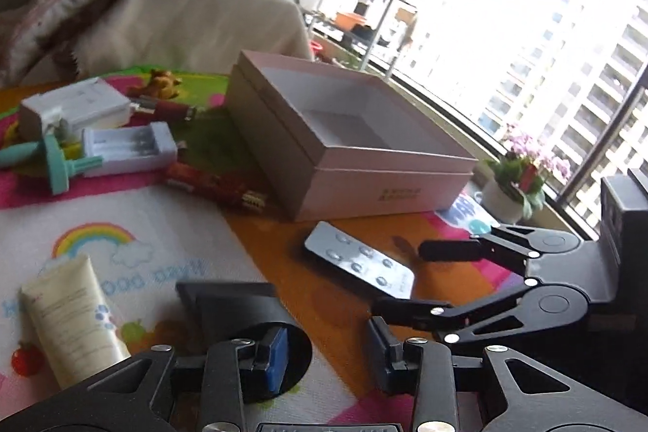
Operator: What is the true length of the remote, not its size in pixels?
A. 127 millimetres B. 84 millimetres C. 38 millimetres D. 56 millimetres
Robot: B
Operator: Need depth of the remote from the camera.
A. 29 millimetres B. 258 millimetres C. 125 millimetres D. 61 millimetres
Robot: B
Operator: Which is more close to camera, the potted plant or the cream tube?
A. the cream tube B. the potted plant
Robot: A
